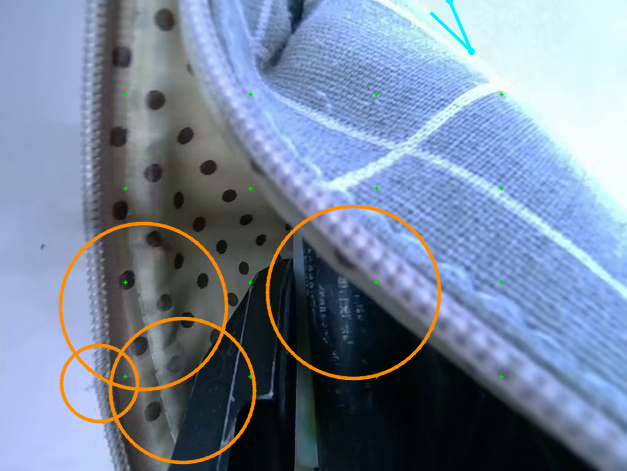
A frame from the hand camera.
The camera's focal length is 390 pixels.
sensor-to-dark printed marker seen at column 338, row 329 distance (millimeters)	69
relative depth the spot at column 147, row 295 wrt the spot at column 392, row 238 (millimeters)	27
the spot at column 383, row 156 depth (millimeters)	63
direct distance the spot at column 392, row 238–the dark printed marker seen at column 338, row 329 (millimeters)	24
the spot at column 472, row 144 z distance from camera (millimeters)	63
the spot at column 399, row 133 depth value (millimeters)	66
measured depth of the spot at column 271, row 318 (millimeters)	69
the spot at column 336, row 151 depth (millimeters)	63
